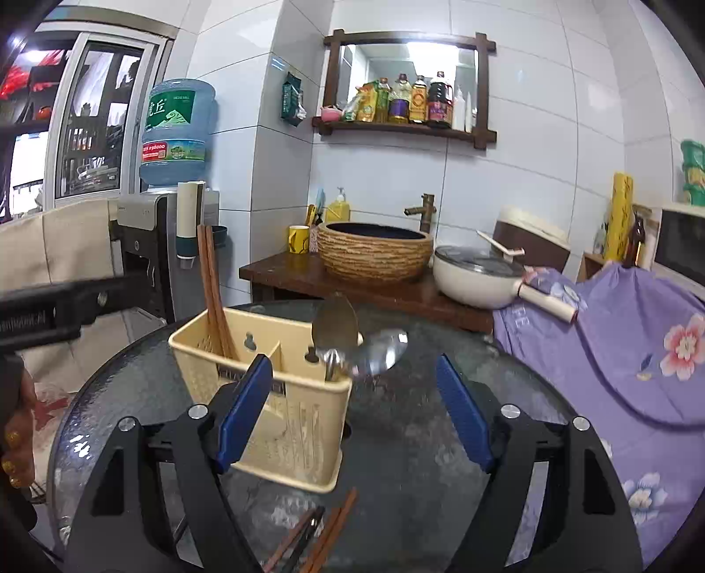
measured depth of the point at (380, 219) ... 1125 mm.
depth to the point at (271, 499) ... 192 mm.
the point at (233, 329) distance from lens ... 233 mm.
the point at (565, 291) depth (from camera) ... 552 mm.
